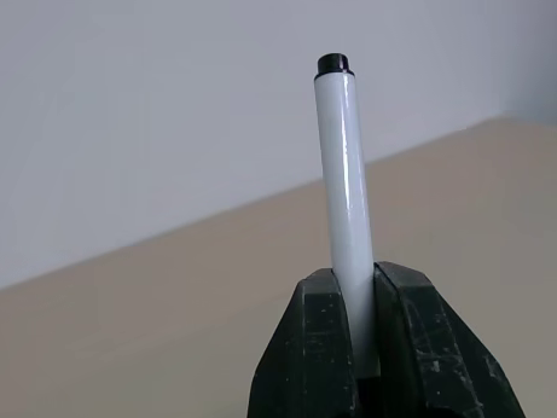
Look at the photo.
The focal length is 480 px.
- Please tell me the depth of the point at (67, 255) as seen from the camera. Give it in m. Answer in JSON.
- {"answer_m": 0.518}
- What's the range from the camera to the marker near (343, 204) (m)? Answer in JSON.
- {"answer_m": 0.093}
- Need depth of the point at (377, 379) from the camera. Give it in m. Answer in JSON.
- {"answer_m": 0.082}
